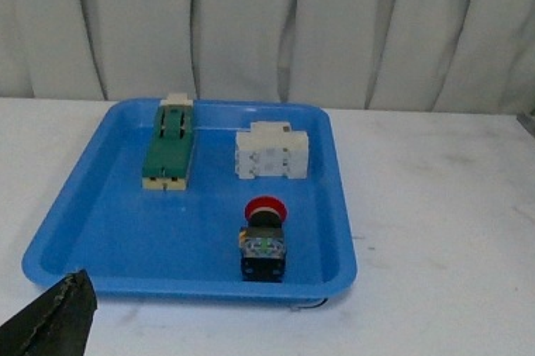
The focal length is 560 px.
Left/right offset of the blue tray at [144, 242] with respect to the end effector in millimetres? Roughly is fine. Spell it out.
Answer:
left: one hundred fourteen millimetres
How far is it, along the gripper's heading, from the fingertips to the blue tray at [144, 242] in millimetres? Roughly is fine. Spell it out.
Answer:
three hundred twenty-three millimetres
